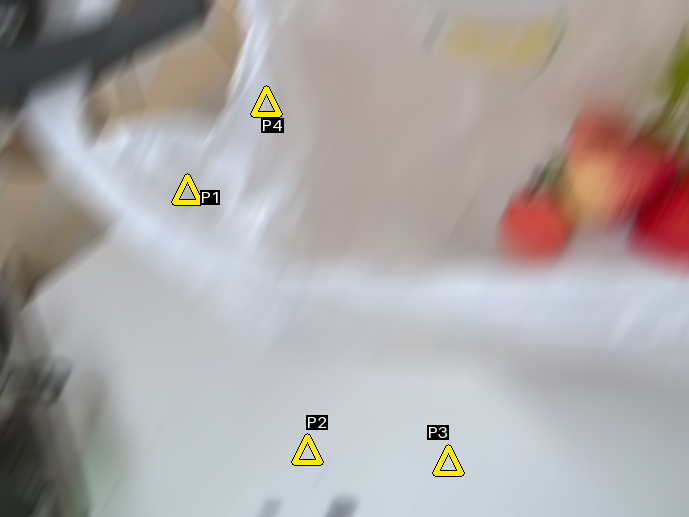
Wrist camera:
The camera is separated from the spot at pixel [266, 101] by 20.3cm.
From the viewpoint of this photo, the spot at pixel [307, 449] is 39.5cm away.
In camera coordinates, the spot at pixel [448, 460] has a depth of 36.1cm.
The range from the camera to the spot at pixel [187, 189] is 21.2cm.
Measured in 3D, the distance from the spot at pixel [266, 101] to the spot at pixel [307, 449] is 24.7cm.
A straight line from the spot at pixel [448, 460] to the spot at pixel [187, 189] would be 22.2cm long.
